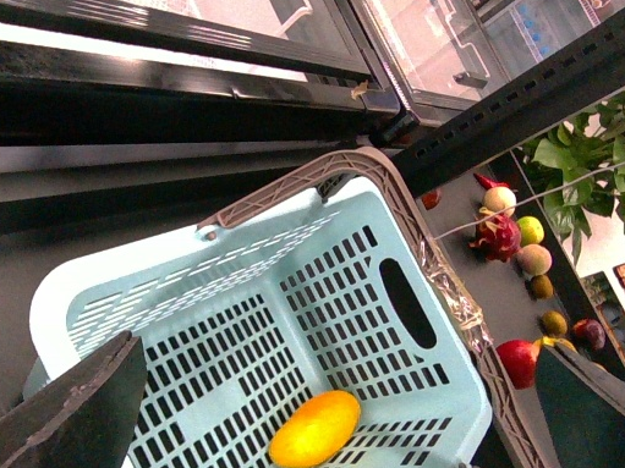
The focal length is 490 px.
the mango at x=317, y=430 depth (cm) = 50.8
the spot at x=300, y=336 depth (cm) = 60.9
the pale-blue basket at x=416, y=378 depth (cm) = 54.5
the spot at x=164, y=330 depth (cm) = 49.4
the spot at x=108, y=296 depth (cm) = 29.2
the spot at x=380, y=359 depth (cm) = 56.4
